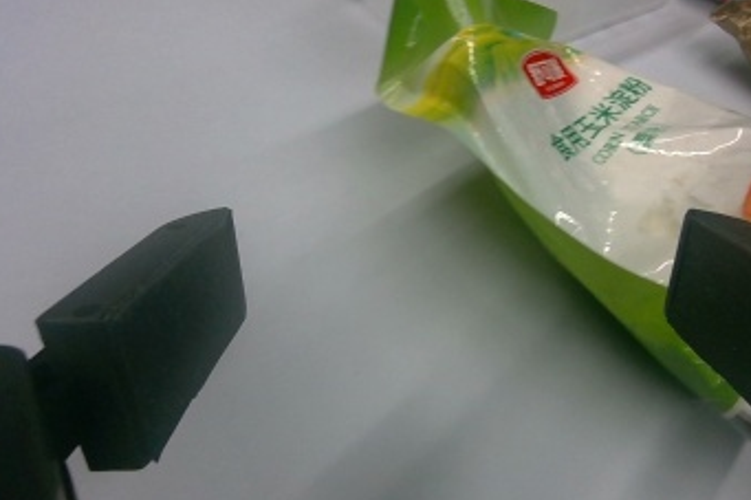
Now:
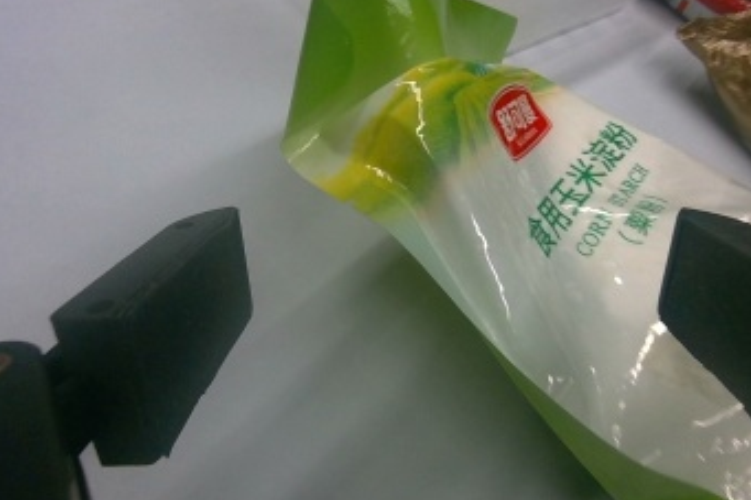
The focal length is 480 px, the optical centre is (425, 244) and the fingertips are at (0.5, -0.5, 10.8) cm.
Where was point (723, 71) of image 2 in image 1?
out of view
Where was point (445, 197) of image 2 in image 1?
[485, 109]
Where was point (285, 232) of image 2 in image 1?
[372, 170]
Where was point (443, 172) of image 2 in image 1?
[483, 93]
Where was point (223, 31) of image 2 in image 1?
[328, 42]
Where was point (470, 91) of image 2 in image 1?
[505, 47]
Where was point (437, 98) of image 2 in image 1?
[479, 47]
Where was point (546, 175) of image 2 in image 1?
[570, 112]
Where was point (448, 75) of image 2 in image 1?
[487, 35]
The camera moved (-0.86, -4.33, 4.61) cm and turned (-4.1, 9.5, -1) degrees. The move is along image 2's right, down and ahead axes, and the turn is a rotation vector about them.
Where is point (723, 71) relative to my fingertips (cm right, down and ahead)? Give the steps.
In image 1: out of view, so can't triangulate
Depth ≈ 24.2 cm
Right of the camera ≈ 15.2 cm
Down from the camera ≈ -8.9 cm
Offset = (right, down, depth) − fingertips = (15.2, -8.9, 24.2) − (0.5, -0.5, 10.8) = (14.7, -8.4, 13.4) cm
Between the fingers? no
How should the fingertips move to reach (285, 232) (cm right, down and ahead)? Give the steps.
In image 1: (372, 170)
Lens distortion: small
Without the rotation = (372, 170) rotated by (4.1, -9.5, 1) degrees = (289, 130)
Parallax in y = 130 − 232 = -102 px
Pixels from centre = 130 − 244 = -114 px
Depth = (focal length × move down − pixels from centre × move ahead) ÷ parallax = (480 × (-4.33) − (-114) × 4.61) ÷ (-102) = (-2078.4 − (-525.54)) ÷ (-102) = -1552.86 ÷ (-102) = 15.2 cm
Right of the camera = (x − centre x) × depth ÷ focal length = (285 − 425) × 15.2 ÷ 480 = -4.4 cm
Down from the camera = (y − centre y) × depth ÷ focal length = (232 − 244) × 15.2 ÷ 480 = -0.4 cm
Offset = (right, down, depth) − fingertips = (-4.4, -0.4, 15.2) − (0.5, -0.5, 10.8) = (-4.9, 0.1, 4.4) cm
Between the fingers? no
